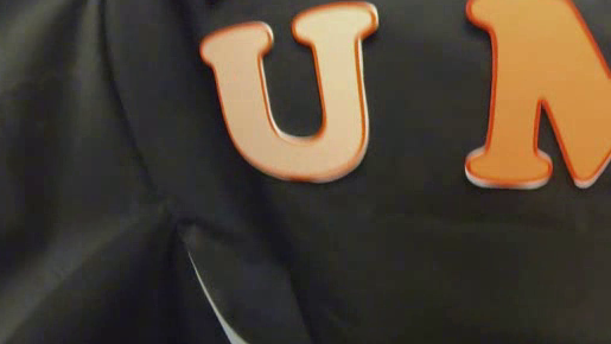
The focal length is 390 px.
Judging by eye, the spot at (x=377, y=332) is 704 mm from the camera.
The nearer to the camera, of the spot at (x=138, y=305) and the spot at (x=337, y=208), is the spot at (x=337, y=208).
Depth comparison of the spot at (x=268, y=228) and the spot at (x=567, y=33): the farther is the spot at (x=268, y=228).
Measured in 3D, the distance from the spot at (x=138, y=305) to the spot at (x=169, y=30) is 599 mm.
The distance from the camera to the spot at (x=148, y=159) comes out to 755 mm.
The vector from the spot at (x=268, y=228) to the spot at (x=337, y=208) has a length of 189 mm.
